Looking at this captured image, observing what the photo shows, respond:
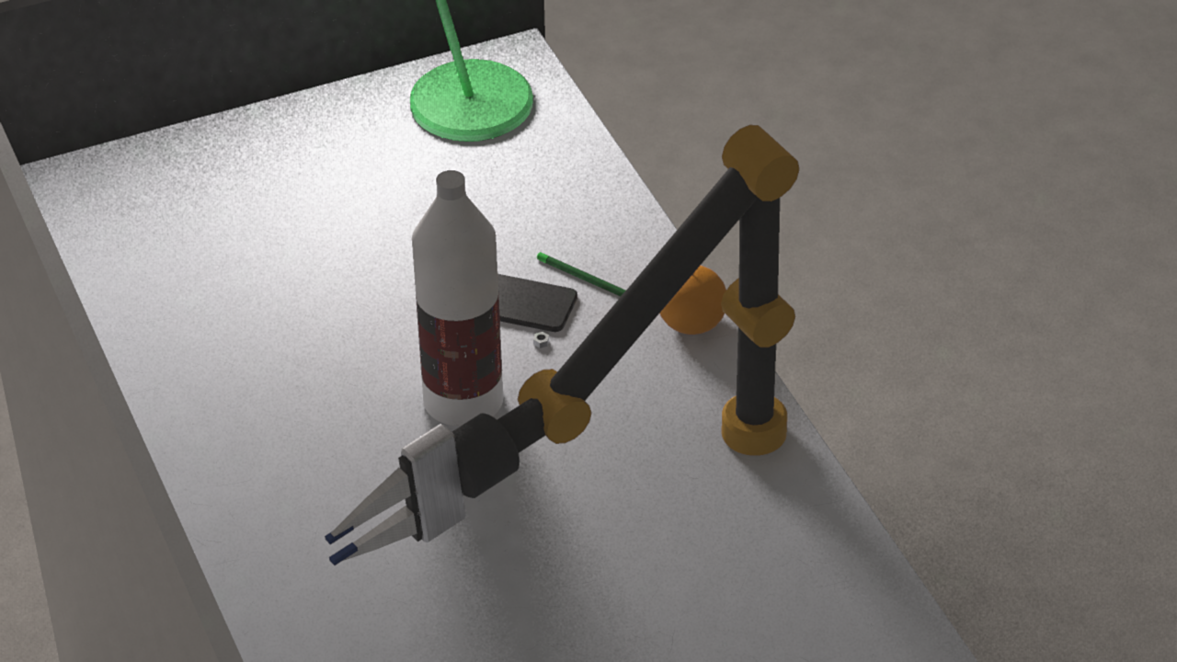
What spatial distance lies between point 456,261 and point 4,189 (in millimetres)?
504

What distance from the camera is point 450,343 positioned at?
10.190ft

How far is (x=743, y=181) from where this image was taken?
114.16 inches

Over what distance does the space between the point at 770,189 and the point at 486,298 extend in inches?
13.98

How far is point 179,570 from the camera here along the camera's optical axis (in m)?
2.68

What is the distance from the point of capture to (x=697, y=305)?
3.24 m

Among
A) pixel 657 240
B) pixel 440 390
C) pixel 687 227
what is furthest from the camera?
pixel 657 240

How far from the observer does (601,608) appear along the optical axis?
299.0 centimetres

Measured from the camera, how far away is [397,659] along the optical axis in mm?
2943

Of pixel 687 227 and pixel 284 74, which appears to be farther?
pixel 284 74

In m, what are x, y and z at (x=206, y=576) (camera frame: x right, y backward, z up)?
(-0.394, -3.031, -0.253)

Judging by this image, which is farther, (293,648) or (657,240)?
(657,240)

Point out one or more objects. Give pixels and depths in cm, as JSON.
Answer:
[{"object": "bottle", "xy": [457, 306], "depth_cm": 307.0}]

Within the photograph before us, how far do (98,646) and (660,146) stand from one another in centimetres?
179.5

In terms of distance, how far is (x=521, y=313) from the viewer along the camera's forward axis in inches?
130.30

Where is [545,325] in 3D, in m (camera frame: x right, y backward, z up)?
(-0.048, -3.294, 0.006)

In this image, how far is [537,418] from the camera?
9.765ft

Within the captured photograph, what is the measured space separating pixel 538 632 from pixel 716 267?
190.4 cm
